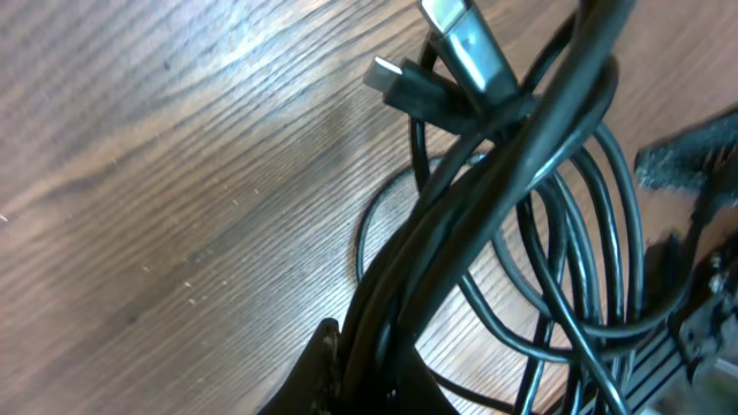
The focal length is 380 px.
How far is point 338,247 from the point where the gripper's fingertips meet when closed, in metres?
0.140

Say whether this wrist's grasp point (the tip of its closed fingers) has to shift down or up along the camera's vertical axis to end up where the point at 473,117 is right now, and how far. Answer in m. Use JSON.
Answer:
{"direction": "up", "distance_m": 0.057}

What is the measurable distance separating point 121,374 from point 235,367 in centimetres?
6.1

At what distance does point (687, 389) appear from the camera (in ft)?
1.091

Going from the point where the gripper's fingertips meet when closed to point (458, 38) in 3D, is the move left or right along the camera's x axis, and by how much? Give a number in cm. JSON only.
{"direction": "right", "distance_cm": 2.1}

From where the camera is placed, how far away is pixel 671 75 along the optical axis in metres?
0.286

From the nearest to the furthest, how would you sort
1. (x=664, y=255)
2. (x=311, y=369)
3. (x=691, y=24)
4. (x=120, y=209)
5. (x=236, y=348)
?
1. (x=311, y=369)
2. (x=120, y=209)
3. (x=236, y=348)
4. (x=691, y=24)
5. (x=664, y=255)

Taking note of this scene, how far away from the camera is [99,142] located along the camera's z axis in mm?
183

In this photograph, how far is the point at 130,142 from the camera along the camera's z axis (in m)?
0.187

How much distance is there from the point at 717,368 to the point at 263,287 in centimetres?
40.6

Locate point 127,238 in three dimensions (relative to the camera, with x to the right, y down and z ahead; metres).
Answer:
(-0.128, 0.016, 0.196)

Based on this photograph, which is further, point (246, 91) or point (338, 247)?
point (338, 247)

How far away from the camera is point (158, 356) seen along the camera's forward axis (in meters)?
0.214

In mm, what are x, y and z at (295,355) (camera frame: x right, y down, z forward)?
(-48, 95, 240)

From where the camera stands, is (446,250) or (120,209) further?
(120,209)

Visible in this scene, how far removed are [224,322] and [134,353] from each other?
0.050 metres

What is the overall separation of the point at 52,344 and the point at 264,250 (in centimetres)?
11.8

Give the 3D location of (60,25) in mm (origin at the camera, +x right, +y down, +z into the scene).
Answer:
(-141, -83, 169)

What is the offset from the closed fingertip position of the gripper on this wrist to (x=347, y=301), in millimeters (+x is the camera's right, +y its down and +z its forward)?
(-14, 27, 148)

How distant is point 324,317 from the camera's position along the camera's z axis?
240 mm

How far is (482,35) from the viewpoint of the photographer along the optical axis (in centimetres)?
8.7

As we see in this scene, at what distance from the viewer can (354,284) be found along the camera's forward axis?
0.242 meters

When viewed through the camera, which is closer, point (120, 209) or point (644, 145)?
point (120, 209)

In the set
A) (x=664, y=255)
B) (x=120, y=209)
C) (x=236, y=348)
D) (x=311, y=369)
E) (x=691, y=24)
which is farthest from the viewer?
(x=664, y=255)

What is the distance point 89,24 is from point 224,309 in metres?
0.159

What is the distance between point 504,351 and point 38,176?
316mm

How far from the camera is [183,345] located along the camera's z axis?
217mm
